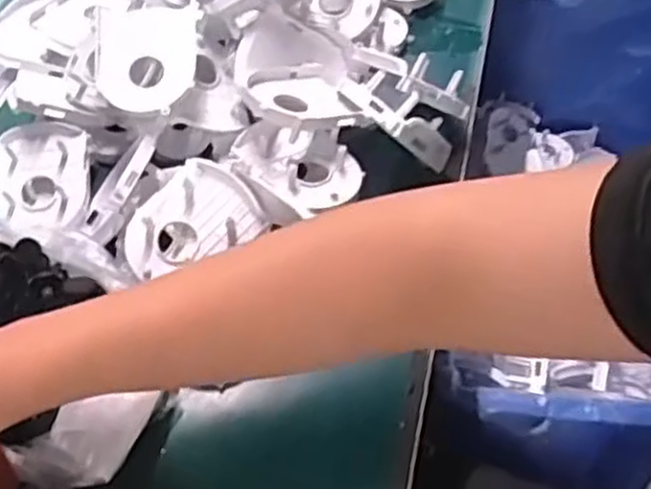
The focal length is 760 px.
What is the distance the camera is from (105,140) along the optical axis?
0.51 metres

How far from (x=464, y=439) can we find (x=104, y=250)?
31.6 centimetres

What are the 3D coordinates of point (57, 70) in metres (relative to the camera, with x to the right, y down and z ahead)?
(-0.200, -0.130, 0.534)

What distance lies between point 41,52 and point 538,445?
472 mm

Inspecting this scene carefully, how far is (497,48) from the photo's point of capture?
3.030 feet

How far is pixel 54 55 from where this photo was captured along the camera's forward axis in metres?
0.55

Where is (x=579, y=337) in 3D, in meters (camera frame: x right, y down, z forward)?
(0.101, 0.038, 0.346)

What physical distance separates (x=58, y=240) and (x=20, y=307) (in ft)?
0.17

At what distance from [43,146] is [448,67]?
312 mm

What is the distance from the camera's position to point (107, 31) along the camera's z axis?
19.29 inches

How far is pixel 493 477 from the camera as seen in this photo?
1.922 ft

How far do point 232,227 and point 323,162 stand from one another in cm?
8.6

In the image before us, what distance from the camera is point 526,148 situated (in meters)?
0.92

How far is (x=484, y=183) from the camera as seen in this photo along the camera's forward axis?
14.29 inches

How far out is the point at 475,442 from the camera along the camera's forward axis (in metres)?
0.61

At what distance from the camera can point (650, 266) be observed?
0.955ft

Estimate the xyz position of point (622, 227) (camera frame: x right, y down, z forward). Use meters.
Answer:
(0.102, -0.007, 0.297)
